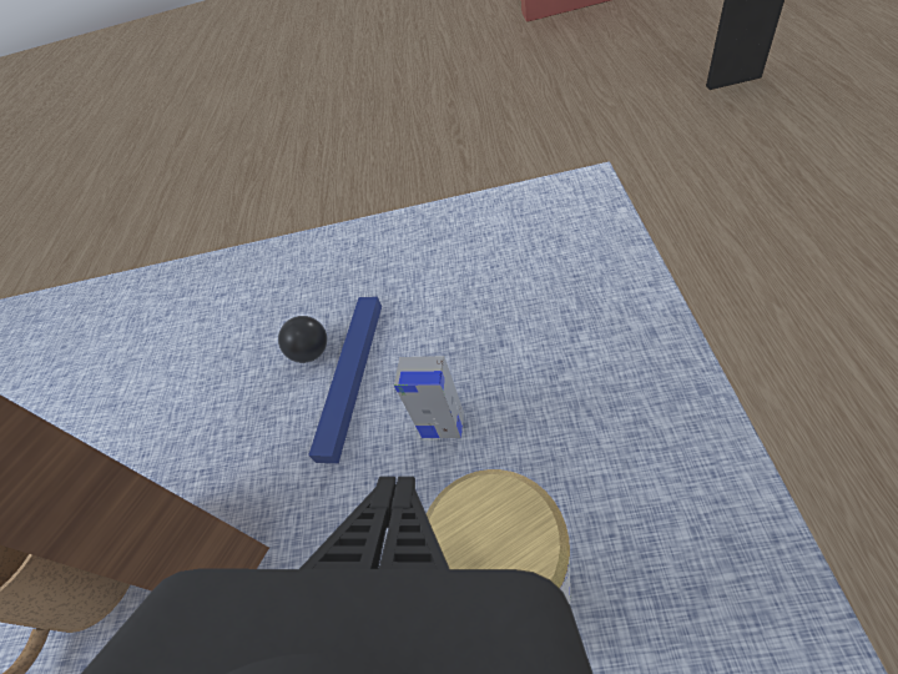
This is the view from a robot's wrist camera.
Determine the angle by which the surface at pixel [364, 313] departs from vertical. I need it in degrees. 89°
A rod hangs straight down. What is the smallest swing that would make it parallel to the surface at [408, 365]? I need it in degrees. 90°
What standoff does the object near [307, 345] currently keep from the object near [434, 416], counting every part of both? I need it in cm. 11 centimeters
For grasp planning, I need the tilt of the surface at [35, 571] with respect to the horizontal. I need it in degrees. 90°
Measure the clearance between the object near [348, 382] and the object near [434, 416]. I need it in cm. 6 centimeters
